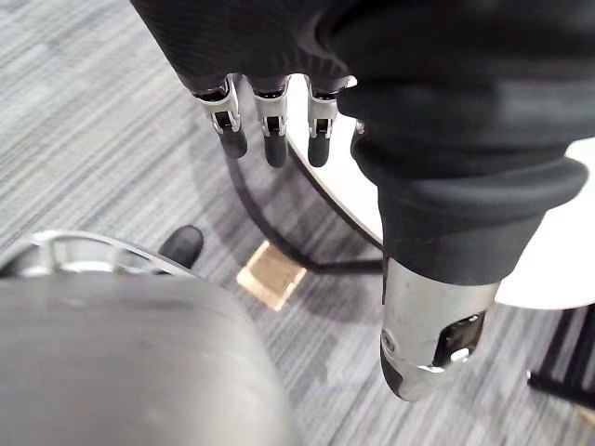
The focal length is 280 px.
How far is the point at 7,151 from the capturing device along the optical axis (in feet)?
1.754

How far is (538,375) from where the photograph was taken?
77.7cm

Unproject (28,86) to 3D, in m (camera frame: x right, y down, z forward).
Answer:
(-0.565, -0.295, 0.567)

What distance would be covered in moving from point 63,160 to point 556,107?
739 mm

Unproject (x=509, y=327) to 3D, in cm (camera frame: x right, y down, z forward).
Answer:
(57.5, 27.1, 79.6)

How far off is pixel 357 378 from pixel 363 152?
71.8 centimetres

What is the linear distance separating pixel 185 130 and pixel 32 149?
0.286m

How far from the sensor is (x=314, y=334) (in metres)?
0.663

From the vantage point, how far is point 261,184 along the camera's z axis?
683 mm

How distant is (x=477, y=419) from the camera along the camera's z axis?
0.735 metres

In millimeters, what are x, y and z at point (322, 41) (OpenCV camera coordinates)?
(4, -44, 65)

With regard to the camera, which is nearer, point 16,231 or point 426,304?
point 426,304

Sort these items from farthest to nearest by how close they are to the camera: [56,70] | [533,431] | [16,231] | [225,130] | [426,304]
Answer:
[533,431], [56,70], [16,231], [225,130], [426,304]

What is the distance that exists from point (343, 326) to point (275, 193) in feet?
1.202

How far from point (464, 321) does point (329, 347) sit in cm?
62.4

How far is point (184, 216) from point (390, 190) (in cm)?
60.7

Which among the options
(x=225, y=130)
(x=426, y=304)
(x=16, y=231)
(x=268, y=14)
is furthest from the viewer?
(x=16, y=231)

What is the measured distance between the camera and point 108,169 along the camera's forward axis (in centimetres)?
57.7

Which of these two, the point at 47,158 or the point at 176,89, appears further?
the point at 176,89

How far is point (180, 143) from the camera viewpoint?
63.4 centimetres

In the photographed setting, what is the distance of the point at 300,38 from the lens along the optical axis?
7.0 centimetres

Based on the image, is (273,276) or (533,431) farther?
(533,431)

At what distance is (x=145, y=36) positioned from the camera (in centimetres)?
65.1
